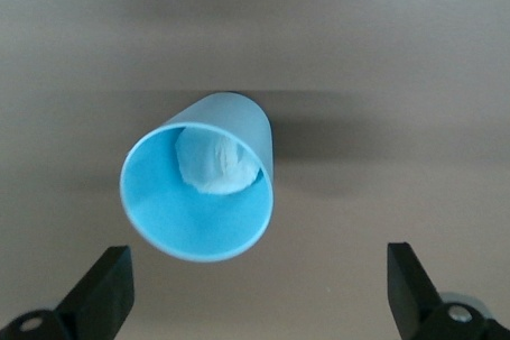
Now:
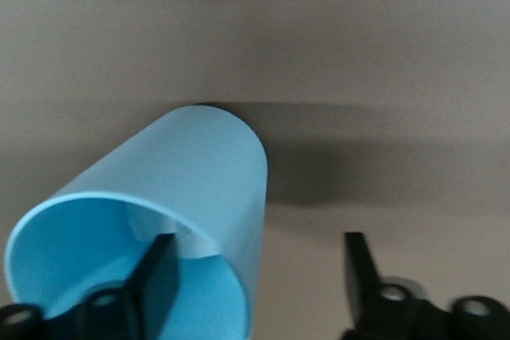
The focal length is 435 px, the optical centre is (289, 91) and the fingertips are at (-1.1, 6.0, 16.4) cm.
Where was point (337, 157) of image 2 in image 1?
[319, 127]
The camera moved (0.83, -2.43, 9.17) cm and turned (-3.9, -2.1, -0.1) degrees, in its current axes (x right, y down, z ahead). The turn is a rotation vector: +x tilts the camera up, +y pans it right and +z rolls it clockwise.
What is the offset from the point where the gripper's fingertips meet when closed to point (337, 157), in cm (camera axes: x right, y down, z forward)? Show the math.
In image 1: (319, 127)
Lens distortion: small
Corrected for the turn = (319, 127) rotated by (3.9, 2.1, 0.1) degrees = (335, 97)
Parallax in y = 97 − 157 = -60 px
Pixels from centre = 97 − 91 = 6 px
Depth = (focal length × move down − pixels from centre × move ahead) / parallax = (435 × (-2.43) − 6 × 9.17) / (-60) = (-1057.05 − 55.02) / (-60) = -1112.07 / (-60) = 18.5 cm
Right of the camera = (x − centre x) × depth / focal length = (337 − 289) × 18.5 / 435 = 2.0 cm
Down from the camera = (y − centre y) × depth / focal length = (157 − 91) × 18.5 / 435 = 2.8 cm
From the fingertips = (right, down, depth) − fingertips = (2.0, 2.8, 18.5) − (-1.1, 6.0, 16.4) = (3.1, -3.2, 2.1) cm
Between the fingers? no
